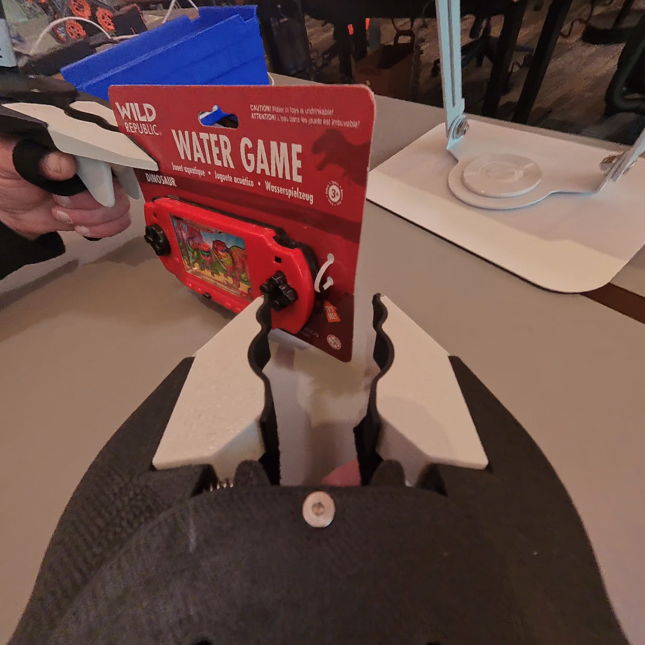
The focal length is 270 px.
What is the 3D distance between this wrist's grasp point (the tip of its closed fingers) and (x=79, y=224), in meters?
0.26

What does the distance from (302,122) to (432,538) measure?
0.453 ft

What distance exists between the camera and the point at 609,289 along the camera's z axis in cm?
17.9

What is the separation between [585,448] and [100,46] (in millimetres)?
946

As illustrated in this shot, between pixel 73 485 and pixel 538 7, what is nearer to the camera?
pixel 73 485

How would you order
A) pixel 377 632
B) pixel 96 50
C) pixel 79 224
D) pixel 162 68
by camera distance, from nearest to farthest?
pixel 377 632
pixel 79 224
pixel 162 68
pixel 96 50

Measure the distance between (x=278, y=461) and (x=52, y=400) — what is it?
0.684 feet

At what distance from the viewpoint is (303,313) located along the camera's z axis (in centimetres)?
15.0

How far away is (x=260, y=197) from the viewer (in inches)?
5.65

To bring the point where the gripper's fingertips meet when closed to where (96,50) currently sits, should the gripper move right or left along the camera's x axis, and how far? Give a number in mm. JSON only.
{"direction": "left", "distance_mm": 449}

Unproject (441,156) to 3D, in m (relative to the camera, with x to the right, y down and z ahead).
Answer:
(0.126, -0.177, 0.288)

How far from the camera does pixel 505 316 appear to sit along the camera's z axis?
0.18m

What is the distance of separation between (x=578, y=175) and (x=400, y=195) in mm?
145

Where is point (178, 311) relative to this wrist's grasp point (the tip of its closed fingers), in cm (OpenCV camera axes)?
(-13.4, 0.4, 9.9)

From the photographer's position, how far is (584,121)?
1490 millimetres

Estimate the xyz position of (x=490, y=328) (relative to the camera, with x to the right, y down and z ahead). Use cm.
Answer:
(11.3, 0.4, 18.2)

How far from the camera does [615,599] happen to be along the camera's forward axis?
0.11 m

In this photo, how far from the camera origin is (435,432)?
0.07 m

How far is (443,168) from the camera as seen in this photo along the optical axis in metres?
0.28

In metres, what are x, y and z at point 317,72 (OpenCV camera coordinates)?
(-0.041, -2.264, 2.453)

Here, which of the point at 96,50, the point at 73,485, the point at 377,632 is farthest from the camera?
the point at 96,50

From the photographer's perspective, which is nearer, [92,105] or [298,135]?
[298,135]

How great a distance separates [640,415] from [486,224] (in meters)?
0.16

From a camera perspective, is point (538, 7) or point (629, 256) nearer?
point (629, 256)

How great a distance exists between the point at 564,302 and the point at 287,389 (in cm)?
19.6

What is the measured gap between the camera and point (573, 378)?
156mm

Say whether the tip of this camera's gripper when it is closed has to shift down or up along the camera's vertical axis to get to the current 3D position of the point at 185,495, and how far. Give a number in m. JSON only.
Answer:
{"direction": "down", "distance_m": 0.050}
